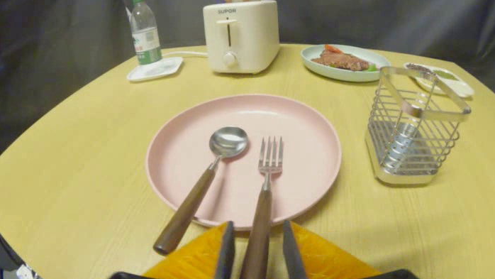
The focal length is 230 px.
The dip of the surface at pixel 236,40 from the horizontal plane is 86°.
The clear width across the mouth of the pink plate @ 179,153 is 20.3 cm.
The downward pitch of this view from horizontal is 41°.
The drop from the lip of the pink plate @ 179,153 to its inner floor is 2.6 cm.
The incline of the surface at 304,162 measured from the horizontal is 9°.
